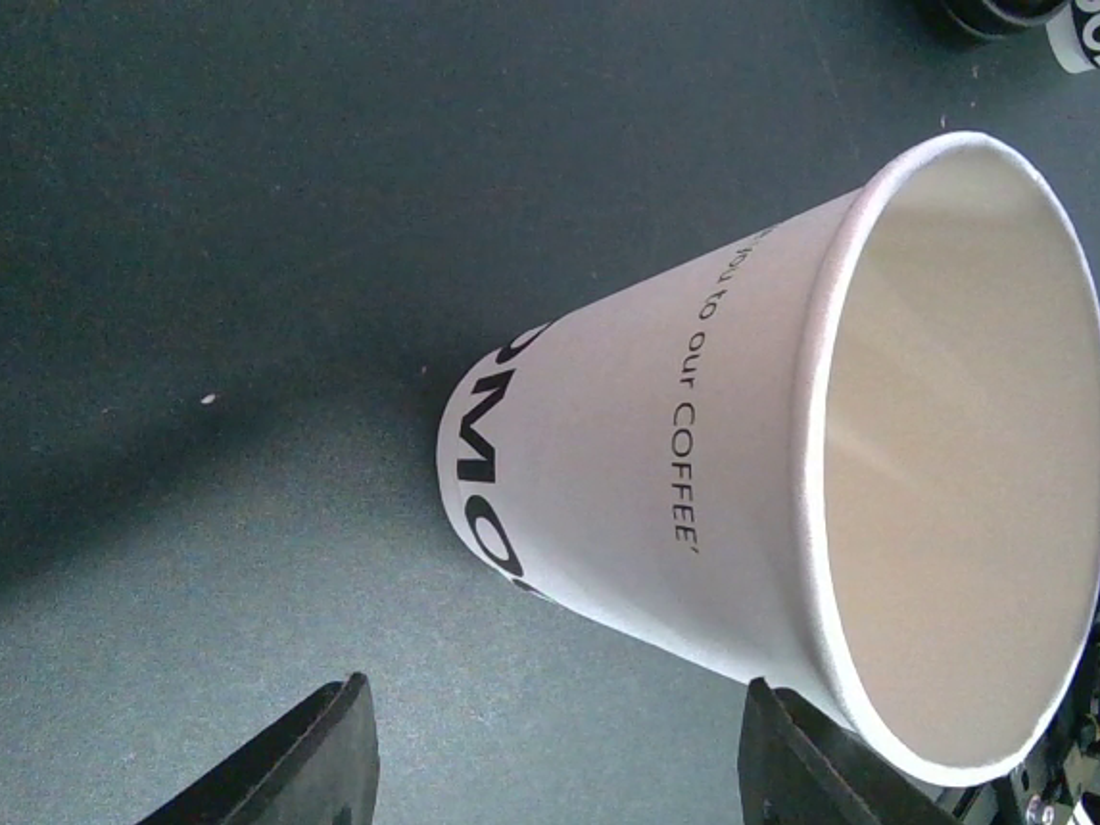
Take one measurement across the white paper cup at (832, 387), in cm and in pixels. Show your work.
Actual size ≈ 7.9 cm
Endpoints: (700, 663), (955, 134)
Size in pixels = √((955 − 700)² + (663 − 134)²) = 587 px
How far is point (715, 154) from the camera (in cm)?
23.1
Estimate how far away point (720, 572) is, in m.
0.09
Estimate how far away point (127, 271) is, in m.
0.14
